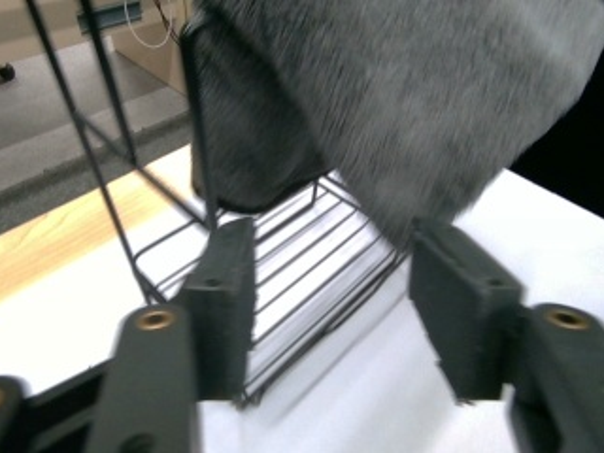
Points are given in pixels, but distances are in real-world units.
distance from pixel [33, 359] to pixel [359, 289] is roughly 265 mm
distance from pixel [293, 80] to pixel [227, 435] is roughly 248 mm
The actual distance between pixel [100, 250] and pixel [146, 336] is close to 348 mm.
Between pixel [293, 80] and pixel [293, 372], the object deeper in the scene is pixel [293, 372].
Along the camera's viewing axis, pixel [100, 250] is 372 mm out.
